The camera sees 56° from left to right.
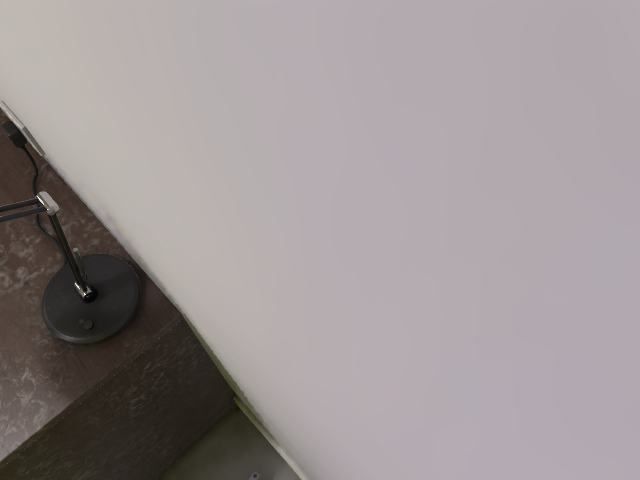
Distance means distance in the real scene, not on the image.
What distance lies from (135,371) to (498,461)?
3.204 feet

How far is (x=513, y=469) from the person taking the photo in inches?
7.56

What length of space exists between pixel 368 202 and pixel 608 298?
0.202ft

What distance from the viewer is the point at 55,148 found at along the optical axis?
32.90 inches

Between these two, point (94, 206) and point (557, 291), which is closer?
point (557, 291)

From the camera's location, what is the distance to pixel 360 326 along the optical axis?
0.22 m

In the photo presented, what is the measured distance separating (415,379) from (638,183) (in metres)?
0.15

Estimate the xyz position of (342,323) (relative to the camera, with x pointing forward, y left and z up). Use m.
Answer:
(0.239, -0.009, -0.033)

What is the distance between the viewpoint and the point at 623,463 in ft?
0.43

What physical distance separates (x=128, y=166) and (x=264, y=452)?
135.4cm

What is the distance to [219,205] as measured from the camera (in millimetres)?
271

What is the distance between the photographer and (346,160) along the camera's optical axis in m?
0.14

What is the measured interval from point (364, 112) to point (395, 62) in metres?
0.02

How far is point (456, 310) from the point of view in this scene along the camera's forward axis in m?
0.15

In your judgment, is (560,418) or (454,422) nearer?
(560,418)

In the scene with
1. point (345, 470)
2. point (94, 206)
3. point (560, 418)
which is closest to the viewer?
point (560, 418)

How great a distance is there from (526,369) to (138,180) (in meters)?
0.34

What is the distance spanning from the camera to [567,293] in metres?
0.10

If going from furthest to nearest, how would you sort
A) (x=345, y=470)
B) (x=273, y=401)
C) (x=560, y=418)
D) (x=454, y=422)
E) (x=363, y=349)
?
(x=273, y=401) > (x=345, y=470) > (x=363, y=349) > (x=454, y=422) > (x=560, y=418)

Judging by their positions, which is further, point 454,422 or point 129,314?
point 129,314

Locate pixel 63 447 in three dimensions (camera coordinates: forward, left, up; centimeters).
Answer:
(107.6, 45.9, -37.1)

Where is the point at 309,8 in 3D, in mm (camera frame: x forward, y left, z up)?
(109, 2, 42)

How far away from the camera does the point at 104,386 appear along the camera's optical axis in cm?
103.3
